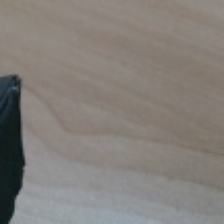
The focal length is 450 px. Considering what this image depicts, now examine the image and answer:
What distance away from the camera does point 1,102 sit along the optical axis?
8.8cm

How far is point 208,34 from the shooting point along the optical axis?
20.5cm

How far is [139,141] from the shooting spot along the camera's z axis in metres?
0.176

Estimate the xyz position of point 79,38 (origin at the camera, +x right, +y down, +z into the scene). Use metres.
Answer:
(-0.015, -0.034, 0.206)

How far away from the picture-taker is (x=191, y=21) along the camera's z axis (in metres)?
0.210

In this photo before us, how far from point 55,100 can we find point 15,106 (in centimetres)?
9.5

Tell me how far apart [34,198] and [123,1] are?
0.106 m

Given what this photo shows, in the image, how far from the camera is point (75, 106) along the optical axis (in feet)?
0.609

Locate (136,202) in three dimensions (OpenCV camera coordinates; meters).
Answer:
(0.008, 0.032, 0.164)

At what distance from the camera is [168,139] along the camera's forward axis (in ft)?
0.579

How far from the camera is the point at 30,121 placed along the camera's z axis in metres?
0.182

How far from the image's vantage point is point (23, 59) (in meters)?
0.200

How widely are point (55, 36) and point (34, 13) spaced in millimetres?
19

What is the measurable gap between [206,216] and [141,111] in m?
0.048

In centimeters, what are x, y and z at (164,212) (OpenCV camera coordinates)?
(1.8, 3.5, 16.1)

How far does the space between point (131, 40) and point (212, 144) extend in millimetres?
61

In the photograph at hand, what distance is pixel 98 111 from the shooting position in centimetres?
18.4
